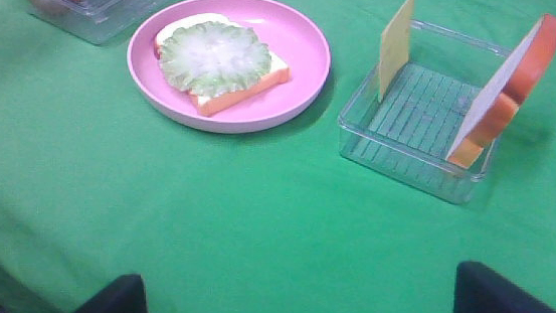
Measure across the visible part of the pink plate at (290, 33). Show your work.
Physical span ≈ 20.0 cm
Opposite edges: (128, 63), (330, 63)
Span in the image = 330 - 128 = 202 px
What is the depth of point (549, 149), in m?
0.502
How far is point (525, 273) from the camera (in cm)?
40.7
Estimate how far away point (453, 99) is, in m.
0.540
